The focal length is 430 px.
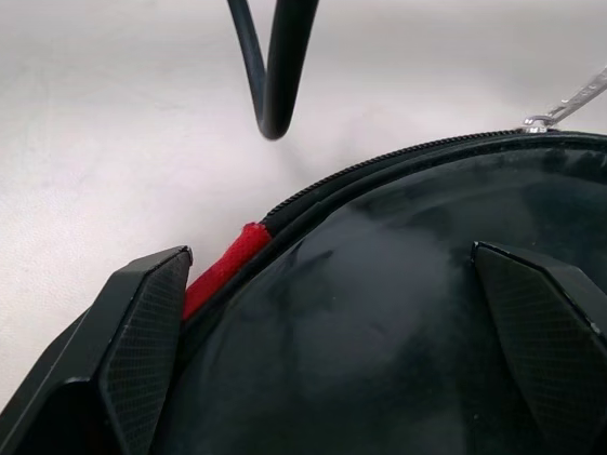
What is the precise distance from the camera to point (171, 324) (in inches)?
3.12

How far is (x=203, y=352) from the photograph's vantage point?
0.086m

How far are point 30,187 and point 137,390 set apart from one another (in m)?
0.083

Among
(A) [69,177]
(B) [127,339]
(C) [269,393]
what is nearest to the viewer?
(B) [127,339]

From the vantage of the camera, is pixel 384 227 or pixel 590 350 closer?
pixel 590 350

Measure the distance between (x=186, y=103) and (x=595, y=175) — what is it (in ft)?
0.399

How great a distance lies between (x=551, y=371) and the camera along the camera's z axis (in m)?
0.074

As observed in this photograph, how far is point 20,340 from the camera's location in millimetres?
97

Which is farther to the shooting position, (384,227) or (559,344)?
(384,227)

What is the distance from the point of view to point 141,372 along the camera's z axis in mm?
67

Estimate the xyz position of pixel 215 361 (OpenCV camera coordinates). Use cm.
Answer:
(-1.8, 2.7, 8.6)

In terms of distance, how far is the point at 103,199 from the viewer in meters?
0.119

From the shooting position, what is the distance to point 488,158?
0.361 ft

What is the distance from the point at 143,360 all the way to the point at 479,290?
77 millimetres

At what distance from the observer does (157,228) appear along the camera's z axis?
0.384 feet

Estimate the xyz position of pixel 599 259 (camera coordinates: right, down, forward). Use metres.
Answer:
(0.076, 0.008, 0.113)

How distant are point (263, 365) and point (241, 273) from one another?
0.019 meters

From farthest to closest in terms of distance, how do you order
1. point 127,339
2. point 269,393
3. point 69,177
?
point 69,177 > point 269,393 > point 127,339

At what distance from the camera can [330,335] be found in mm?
94

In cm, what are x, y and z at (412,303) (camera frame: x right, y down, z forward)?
(2.5, 1.7, 10.1)

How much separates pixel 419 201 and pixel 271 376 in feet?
0.176

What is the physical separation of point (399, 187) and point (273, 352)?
0.048 metres

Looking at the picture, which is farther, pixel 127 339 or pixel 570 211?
pixel 570 211
